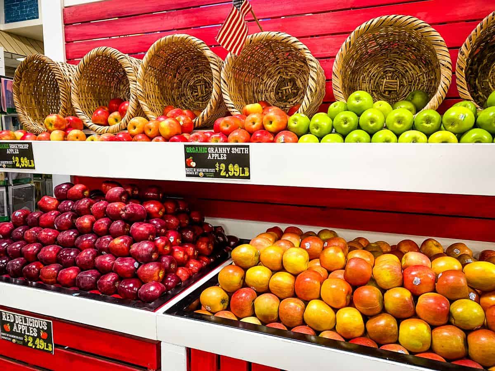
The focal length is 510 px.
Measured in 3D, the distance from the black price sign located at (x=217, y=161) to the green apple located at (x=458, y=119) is 0.6 meters.
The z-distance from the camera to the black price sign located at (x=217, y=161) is 1.3 meters.
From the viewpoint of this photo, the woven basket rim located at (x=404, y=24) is 1.4 meters away.
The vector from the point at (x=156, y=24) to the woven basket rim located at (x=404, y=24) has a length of 0.9 meters.
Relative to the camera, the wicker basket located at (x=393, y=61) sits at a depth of 1.5 meters.
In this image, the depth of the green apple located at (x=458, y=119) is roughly 1.2 meters.
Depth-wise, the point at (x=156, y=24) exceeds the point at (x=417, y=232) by 0.3 meters.
